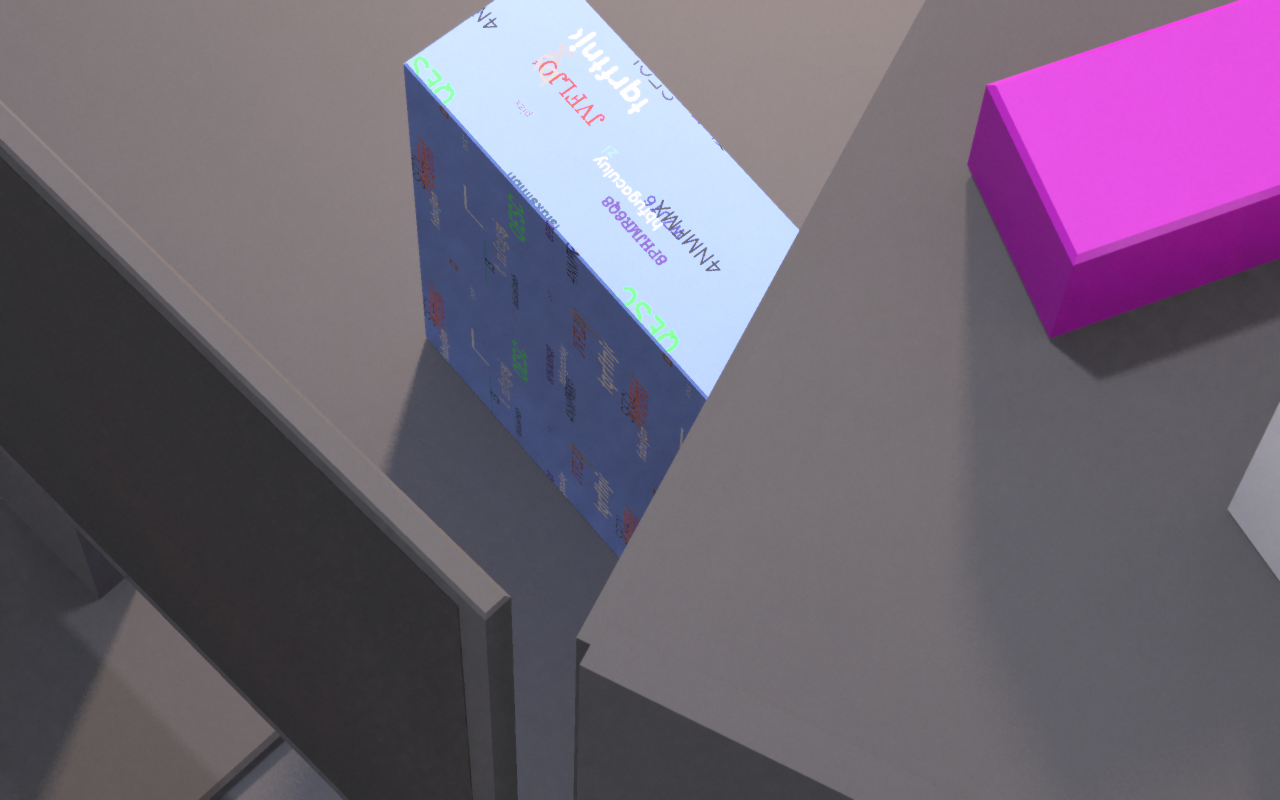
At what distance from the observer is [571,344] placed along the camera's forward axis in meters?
1.128

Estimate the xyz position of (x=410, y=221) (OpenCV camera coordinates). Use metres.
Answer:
(-0.088, -0.068, 1.301)

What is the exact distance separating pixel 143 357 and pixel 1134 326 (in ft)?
0.817

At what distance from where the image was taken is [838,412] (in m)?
0.746

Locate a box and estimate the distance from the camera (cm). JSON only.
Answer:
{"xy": [580, 246], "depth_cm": 106.4}

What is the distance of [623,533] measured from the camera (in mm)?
1221

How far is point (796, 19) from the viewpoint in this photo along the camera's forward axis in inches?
52.78

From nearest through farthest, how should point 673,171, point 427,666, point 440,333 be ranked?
point 427,666, point 673,171, point 440,333

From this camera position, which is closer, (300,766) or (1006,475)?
(1006,475)

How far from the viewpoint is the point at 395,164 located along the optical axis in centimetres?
131.1

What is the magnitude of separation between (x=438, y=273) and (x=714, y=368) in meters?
0.191

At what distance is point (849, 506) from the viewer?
0.737 m

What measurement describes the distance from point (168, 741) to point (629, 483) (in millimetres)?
190

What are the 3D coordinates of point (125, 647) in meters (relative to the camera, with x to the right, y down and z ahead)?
(-0.184, 0.089, 1.219)

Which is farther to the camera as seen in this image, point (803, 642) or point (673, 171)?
point (673, 171)

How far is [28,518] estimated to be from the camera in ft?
4.018

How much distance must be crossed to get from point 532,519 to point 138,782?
17.3cm

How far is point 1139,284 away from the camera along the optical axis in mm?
743
